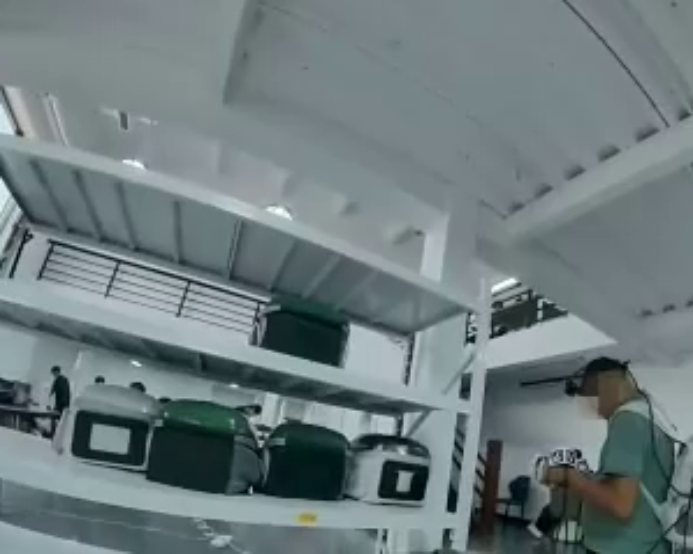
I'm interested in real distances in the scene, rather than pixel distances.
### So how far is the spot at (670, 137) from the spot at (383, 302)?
1.60 m

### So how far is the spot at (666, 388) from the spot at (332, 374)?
4.23 m

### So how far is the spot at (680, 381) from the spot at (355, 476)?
4.12 m

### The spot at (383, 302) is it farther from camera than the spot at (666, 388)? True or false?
false

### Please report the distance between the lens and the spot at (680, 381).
2.74 m

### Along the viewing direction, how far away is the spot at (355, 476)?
1.09 m

